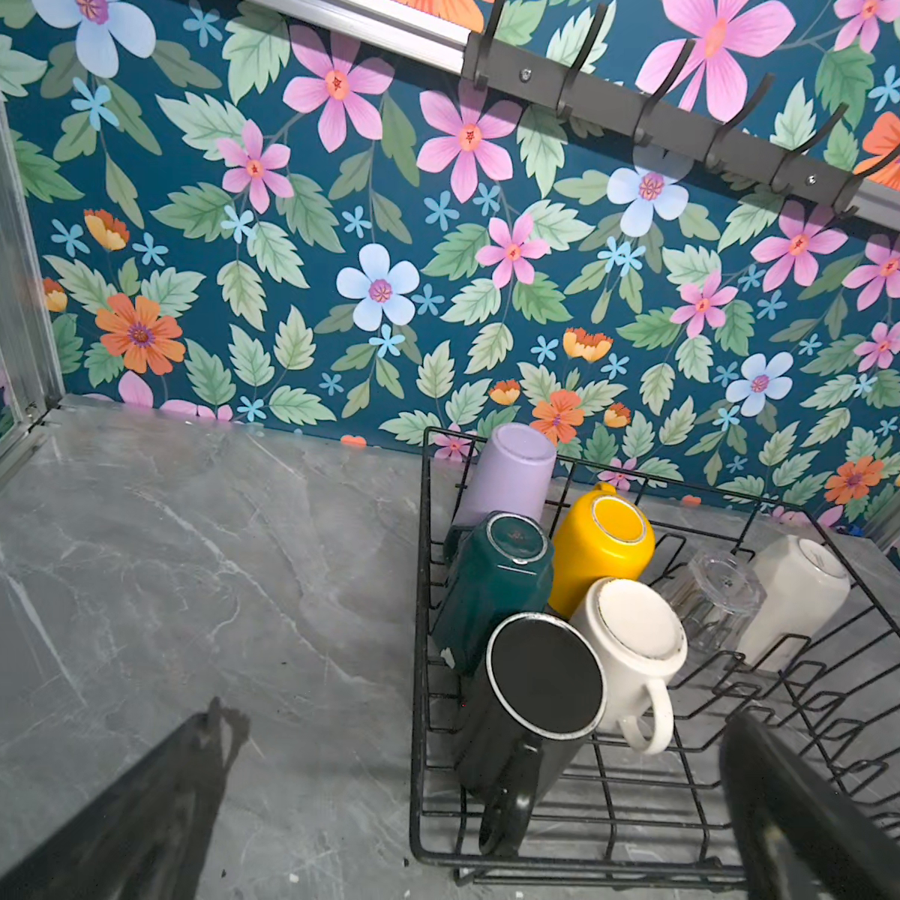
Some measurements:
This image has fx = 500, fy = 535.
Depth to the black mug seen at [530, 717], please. 28.8 cm
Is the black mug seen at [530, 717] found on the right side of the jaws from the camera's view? yep
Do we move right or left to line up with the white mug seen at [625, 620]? right
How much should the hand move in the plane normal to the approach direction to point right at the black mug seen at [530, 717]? 3.5 cm right; 16.7 cm down
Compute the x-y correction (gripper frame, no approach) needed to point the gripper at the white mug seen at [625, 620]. 11.8 cm right; 18.7 cm down
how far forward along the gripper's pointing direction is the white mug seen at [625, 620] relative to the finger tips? 22.5 cm
